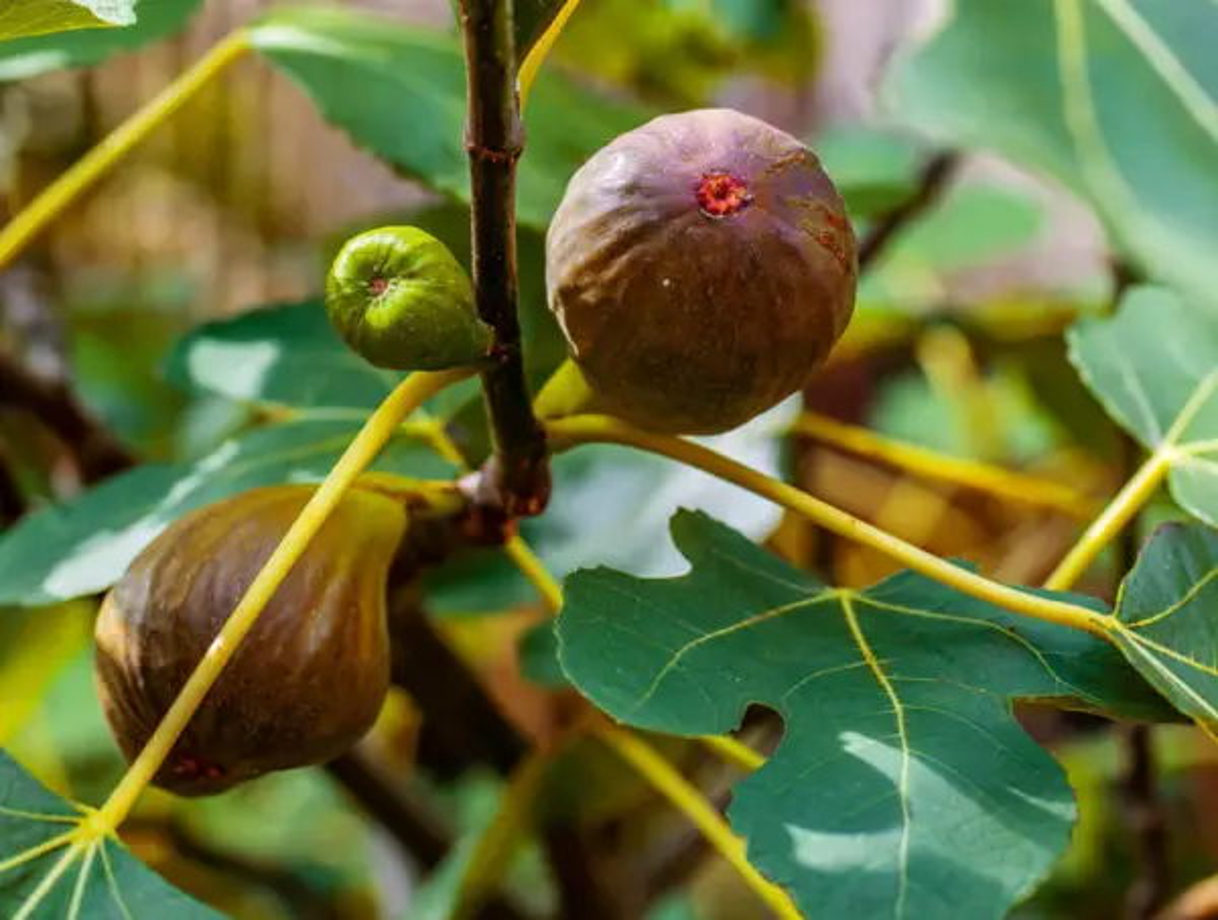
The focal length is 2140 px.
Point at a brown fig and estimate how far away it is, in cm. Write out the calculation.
Pixel: (701, 269)
Opposite edges: (640, 423), (758, 122)
Apparent size = √((758 − 640)² + (423 − 122)²) = 323 px
Actual size ≈ 4.3 cm
Distance = focal length × actual size ÷ apparent size = 2140 × 4.3 ÷ 323 = 28.5 cm
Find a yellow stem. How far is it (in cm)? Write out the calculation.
Pixel: (825, 518)
Opposite edges: (557, 421), (1109, 636)
Apparent size = √((1109 − 557)² + (636 − 421)²) = 592 px
Actual size ≈ 8.6 cm
Distance = focal length × actual size ÷ apparent size = 2140 × 8.6 ÷ 592 = 31.1 cm
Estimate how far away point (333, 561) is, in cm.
31.7
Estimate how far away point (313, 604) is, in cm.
30.9
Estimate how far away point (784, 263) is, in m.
0.285
